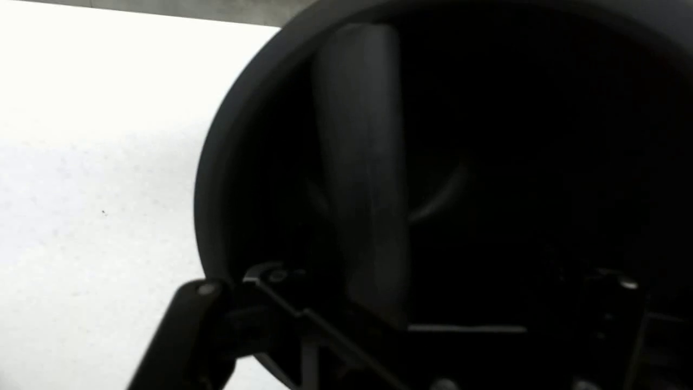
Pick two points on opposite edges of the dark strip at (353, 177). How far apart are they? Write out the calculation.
Physical size: about 2.5 cm
Endpoints: (325, 179), (405, 175)
Size in the image = sqrt((405 - 325)^2 + (179 - 175)^2) = 80 px
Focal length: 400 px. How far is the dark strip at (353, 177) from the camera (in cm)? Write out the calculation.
Depth = focal length * physical size / size in the image = 400 * 2.5 / 80 = 12.5 cm
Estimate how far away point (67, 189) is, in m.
0.270
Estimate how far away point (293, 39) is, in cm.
10.9
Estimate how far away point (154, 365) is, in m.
0.082
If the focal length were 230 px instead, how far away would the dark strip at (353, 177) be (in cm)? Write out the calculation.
Depth = focal length * physical size / size in the image = 230 * 2.5 / 80 = 7.2 cm
